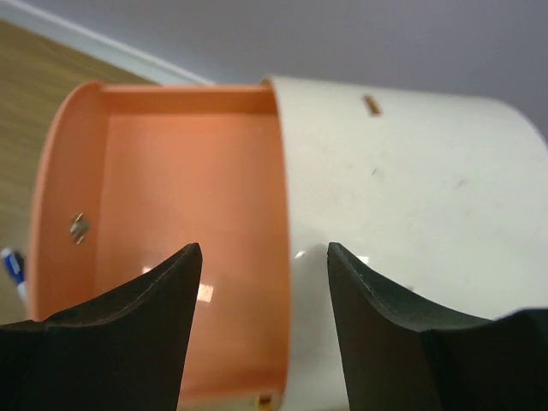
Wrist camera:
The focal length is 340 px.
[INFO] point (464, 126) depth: 194 millimeters.
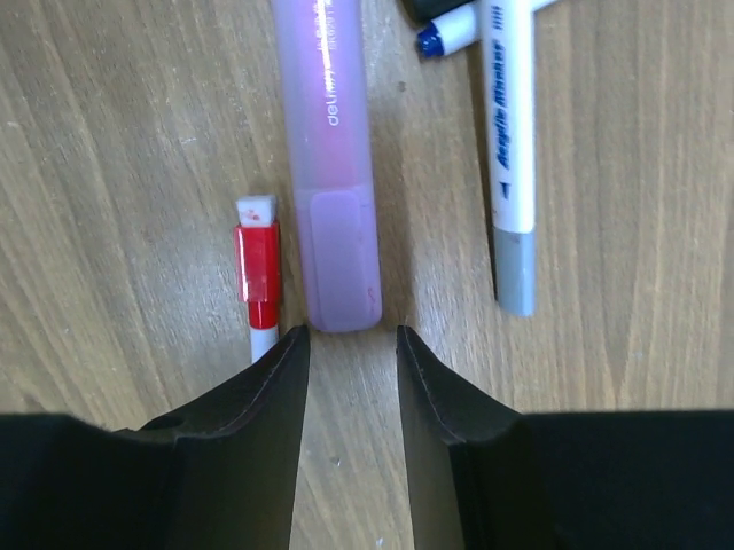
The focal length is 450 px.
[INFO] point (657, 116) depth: 142 millimeters.
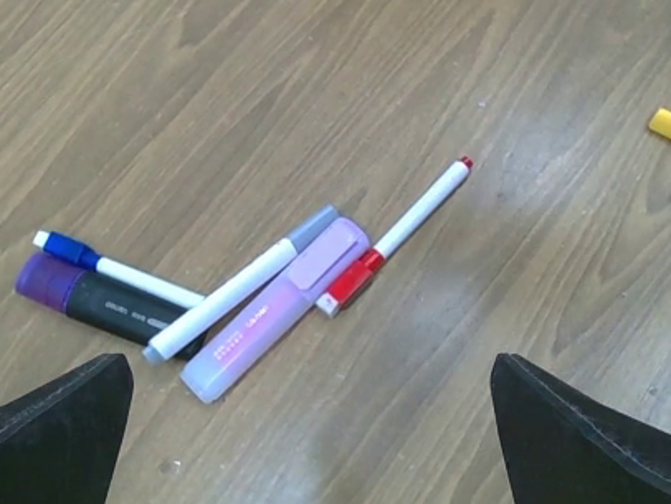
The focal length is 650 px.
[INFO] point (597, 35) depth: 373 millimeters.
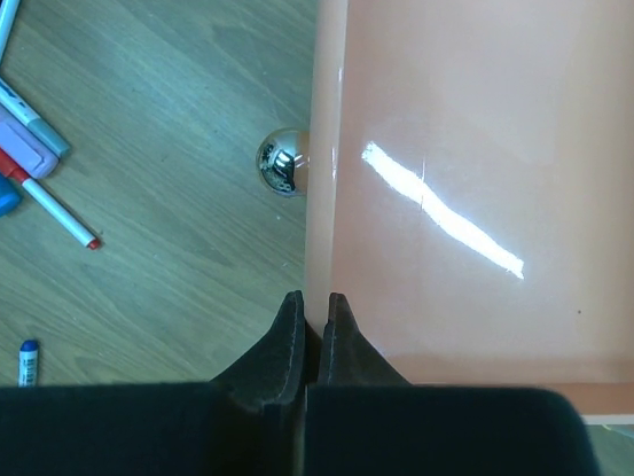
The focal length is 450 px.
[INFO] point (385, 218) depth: 181 millimeters.
